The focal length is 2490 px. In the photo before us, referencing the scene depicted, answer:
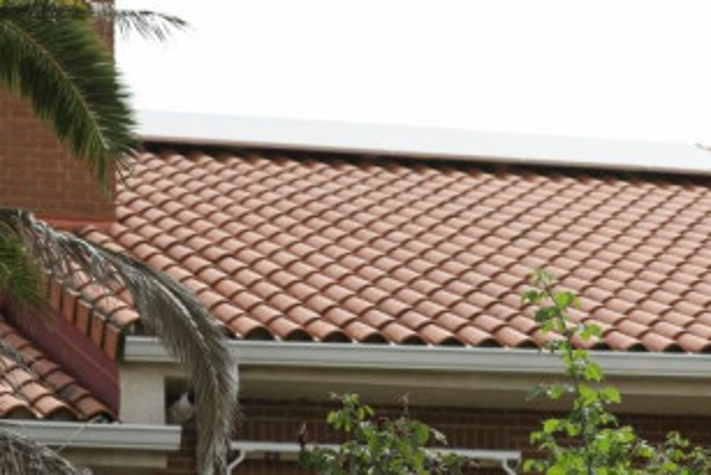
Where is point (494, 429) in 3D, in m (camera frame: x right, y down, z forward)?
(0.83, 1.15, 14.85)

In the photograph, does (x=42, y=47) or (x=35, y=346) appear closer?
(x=42, y=47)

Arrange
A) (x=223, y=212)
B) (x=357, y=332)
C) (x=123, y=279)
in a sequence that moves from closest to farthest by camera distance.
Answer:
(x=123, y=279) → (x=357, y=332) → (x=223, y=212)

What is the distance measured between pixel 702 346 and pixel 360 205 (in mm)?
3839

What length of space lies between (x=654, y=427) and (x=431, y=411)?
1390 millimetres

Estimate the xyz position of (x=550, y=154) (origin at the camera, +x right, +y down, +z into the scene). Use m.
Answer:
(1.55, -0.67, 19.85)

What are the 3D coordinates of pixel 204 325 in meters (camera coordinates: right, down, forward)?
(-0.72, 0.42, 12.02)

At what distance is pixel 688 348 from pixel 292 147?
208 inches

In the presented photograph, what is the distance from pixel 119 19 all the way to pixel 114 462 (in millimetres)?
3047

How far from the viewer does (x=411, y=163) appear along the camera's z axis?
19357mm

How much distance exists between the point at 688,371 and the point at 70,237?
14.4ft

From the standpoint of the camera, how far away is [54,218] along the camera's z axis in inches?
660

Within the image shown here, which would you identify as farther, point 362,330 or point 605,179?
point 605,179

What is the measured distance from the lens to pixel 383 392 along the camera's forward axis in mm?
14451

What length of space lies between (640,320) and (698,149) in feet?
19.3

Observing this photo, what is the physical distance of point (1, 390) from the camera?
14.0 m

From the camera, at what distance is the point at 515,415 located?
14.9m

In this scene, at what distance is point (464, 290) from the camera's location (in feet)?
51.0

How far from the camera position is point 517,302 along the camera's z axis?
15350mm

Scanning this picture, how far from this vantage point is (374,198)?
18.1 m

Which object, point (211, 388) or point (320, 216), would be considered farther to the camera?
point (320, 216)

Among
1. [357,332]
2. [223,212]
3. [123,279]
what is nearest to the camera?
[123,279]

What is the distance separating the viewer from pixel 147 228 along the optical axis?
16610 millimetres
